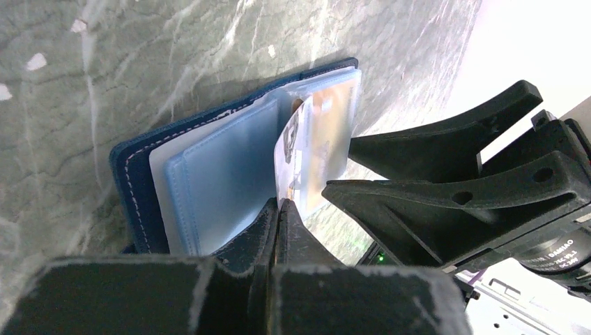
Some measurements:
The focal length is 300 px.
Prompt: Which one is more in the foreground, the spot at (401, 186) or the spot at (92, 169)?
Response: the spot at (92, 169)

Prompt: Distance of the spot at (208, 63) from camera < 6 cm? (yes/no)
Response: no

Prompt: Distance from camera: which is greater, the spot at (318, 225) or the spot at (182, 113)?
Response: the spot at (318, 225)

